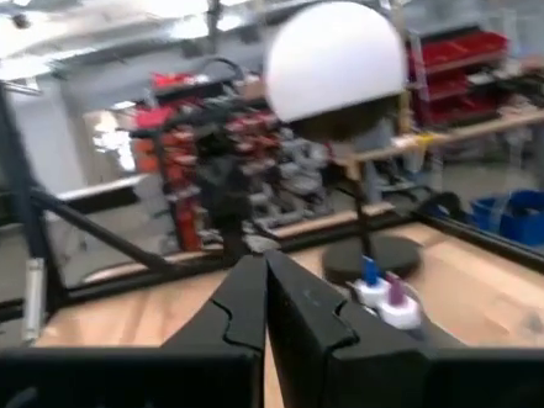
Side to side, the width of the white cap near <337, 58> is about 185 mm.
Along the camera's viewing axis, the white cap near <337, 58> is 508 mm out.
